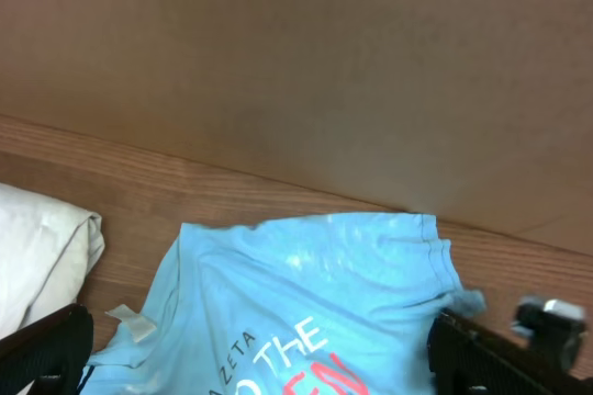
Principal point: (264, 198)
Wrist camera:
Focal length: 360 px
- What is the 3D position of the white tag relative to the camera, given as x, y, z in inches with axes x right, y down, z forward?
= (-5.0, 5.3, 14.7)
